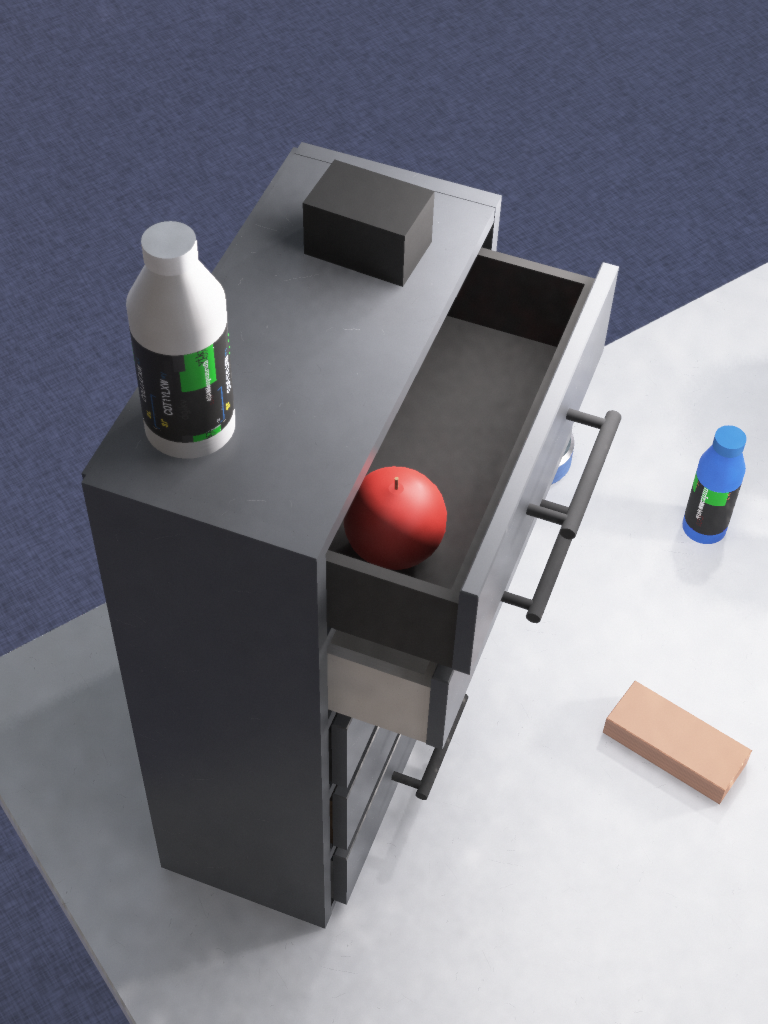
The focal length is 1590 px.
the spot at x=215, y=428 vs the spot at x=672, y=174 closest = spot at x=215, y=428
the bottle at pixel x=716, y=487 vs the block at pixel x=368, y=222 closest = block
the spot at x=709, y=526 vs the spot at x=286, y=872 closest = spot at x=286, y=872
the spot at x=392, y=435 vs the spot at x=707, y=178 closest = spot at x=392, y=435
